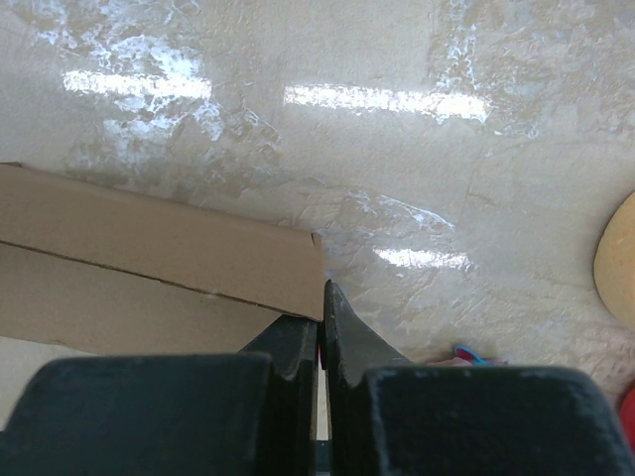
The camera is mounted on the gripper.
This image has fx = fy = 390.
Query: Is distance camera to the point at (607, 290) smaller than 36 cm? Reply YES or NO.
Result: YES.
Query: How far away does the point at (476, 112) sit from the point where this was shot? Round it.
Result: 22 cm from the camera.
Query: Estimate depth: the point at (522, 343). Round it.
Result: It's roughly 26 cm from the lens.
